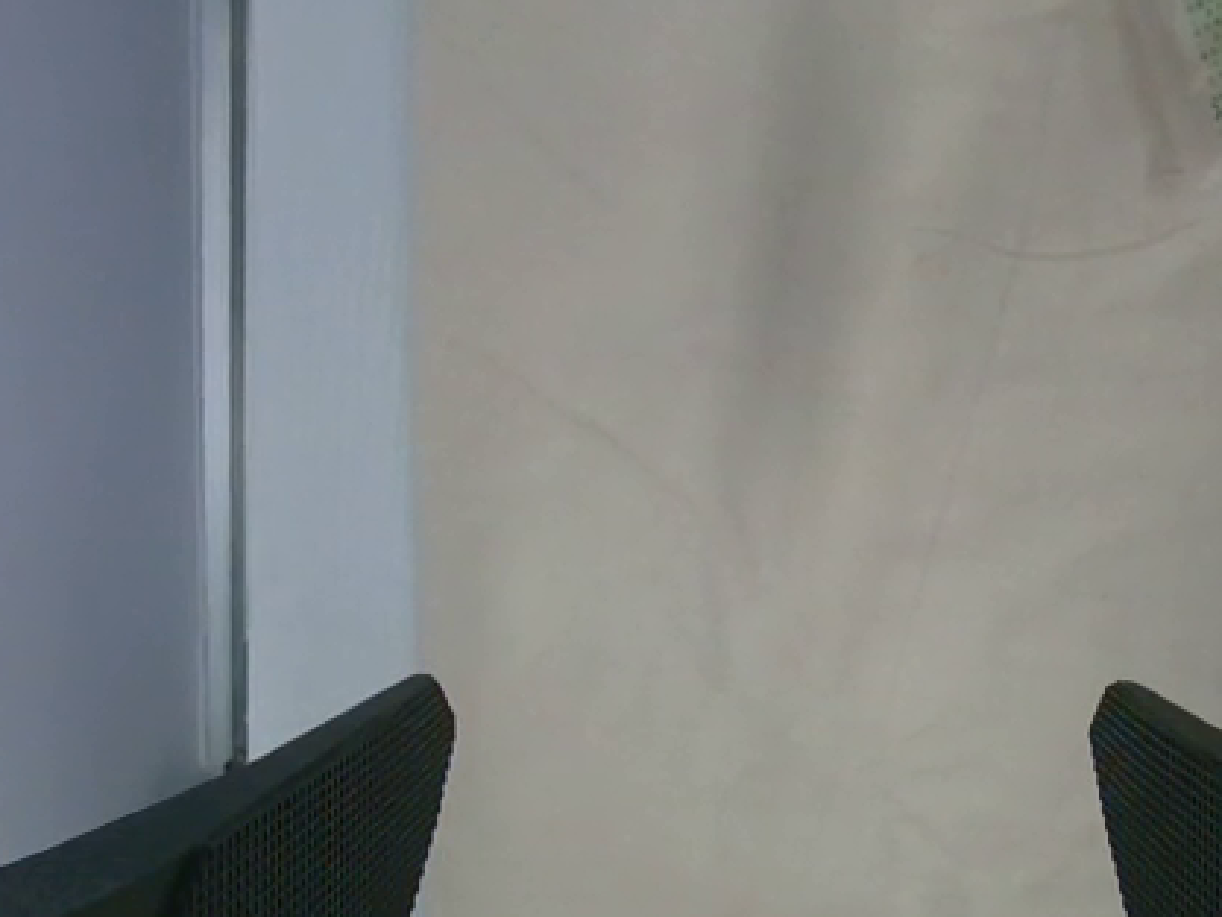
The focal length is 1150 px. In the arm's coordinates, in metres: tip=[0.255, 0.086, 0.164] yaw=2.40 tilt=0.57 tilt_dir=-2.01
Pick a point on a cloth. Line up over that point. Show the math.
Cloth: pixel (839, 443)
Going straight down, the gripper lands at: (887, 448)
Gap right in the image ≈ -0.011 m
Gap up in the image ≈ 0.000 m
Image right, in the arm's axes = (cos(yaw), sin(yaw)) = (cos(2.40), sin(2.40)) = (-0.737, 0.675)
Image up, in the arm's axes = (-sin(yaw), cos(yaw)) = (-0.675, -0.737)
Move = gap right × image right + gap up × image up = -0.011 × (-0.737, 0.675) + 0.000 × (-0.675, -0.737) = (0.008, -0.007) m
Target = tip + move = (0.255, 0.086) + (0.008, -0.007) = (0.263, 0.079) m
Distance to move = √(0.008² + (-0.007)²) = 0.011 m
Lined up already (within 0.02 m)? 0.011 < 0.02, so yes
